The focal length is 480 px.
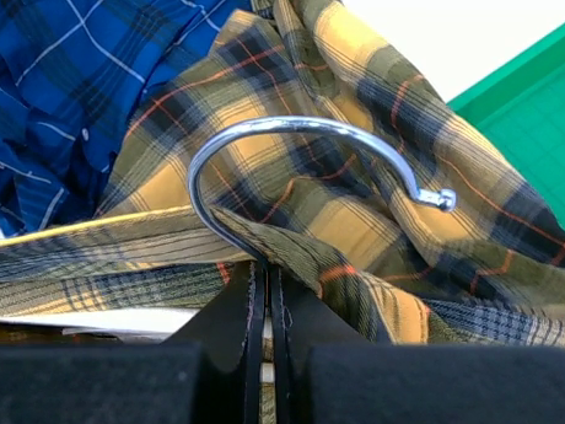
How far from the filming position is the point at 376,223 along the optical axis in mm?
359

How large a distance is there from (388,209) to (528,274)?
114 mm

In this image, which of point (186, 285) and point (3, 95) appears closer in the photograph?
point (186, 285)

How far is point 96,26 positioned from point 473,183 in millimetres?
413

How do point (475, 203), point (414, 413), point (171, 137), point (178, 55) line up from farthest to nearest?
point (178, 55) > point (171, 137) > point (475, 203) > point (414, 413)

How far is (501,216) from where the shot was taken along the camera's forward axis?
0.29 metres

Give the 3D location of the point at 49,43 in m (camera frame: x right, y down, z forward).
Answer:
(-0.227, -0.164, 0.457)

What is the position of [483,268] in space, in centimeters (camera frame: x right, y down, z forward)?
(11.8, 3.3, 28.5)

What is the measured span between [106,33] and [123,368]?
1.765 feet

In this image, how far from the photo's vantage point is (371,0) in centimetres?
52.8

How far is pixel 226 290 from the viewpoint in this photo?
0.11 m

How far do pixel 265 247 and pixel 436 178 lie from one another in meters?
0.23

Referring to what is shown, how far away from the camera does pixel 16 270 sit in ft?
0.43

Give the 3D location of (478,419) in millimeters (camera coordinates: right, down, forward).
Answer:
(13, 13, 31)

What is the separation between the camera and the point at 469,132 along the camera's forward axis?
30.1cm

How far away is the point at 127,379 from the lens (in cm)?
3.6

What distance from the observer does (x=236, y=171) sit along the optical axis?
1.309 feet

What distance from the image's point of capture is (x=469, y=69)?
48.7 centimetres

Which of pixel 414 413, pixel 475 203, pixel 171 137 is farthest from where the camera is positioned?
pixel 171 137

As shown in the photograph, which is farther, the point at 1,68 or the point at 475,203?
the point at 1,68

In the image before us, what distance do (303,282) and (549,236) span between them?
8.94 inches

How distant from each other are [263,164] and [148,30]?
211 mm

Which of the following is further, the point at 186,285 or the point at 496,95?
the point at 496,95
